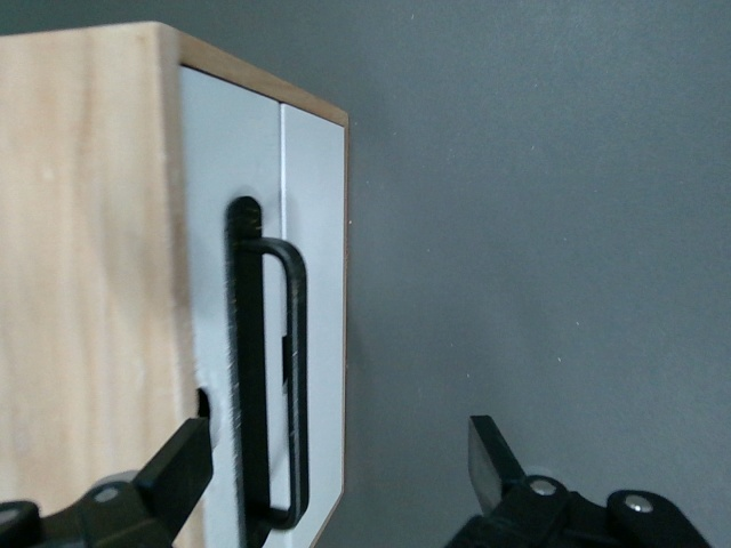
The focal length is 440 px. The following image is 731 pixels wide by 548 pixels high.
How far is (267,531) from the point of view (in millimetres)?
274

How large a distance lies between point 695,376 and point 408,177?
26.0cm

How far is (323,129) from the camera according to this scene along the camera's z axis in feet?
1.034

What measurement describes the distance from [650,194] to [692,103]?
0.063m

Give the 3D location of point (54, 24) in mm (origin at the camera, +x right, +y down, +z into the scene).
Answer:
(-309, -250, 431)

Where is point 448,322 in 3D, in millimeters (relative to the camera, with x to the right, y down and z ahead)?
(66, 36, 369)

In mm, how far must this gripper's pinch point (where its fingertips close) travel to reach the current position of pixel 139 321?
101

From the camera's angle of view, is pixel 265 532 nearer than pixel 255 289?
No

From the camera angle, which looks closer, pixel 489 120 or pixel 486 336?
pixel 489 120

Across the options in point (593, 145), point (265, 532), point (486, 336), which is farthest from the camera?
point (486, 336)

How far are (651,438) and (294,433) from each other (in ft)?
0.917

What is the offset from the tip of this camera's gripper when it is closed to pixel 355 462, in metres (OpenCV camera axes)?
(-0.002, 0.114, 0.257)

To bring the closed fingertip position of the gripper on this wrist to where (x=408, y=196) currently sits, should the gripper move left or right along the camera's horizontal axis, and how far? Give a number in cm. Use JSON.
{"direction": "right", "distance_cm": 4.2}

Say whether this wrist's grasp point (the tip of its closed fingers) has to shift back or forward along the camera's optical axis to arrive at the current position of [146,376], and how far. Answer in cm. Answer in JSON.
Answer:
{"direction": "forward", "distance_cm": 2.9}

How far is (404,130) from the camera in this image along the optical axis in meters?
0.351

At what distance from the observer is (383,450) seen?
1.345 ft

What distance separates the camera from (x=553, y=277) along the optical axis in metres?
0.338

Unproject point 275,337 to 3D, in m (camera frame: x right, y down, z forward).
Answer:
(-0.052, 0.033, 0.246)

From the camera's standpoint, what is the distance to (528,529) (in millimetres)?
86

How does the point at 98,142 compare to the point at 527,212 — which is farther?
the point at 527,212

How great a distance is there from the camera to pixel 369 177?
0.367 meters

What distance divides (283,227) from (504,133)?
0.182m

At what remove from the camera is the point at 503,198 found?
0.339 metres

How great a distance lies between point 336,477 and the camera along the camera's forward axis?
15.87 inches

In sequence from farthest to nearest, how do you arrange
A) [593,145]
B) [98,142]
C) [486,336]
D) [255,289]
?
1. [486,336]
2. [593,145]
3. [255,289]
4. [98,142]

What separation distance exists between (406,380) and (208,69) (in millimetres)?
288

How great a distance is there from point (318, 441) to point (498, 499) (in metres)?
0.256
